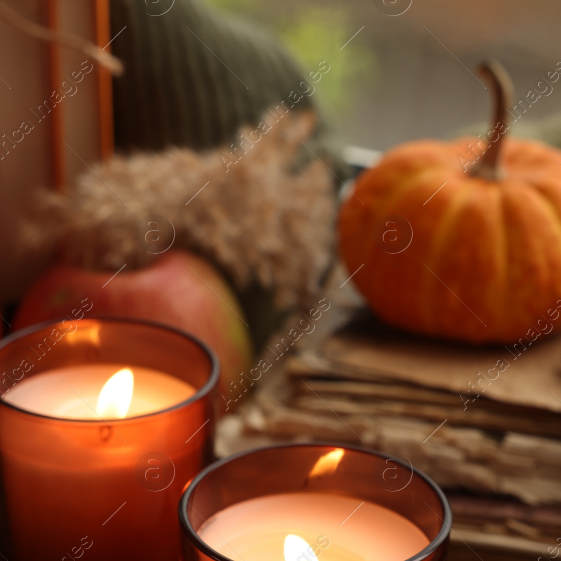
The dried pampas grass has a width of 0.05 m.
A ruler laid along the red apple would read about 0.08 m.
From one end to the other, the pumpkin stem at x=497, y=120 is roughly 0.04 m.
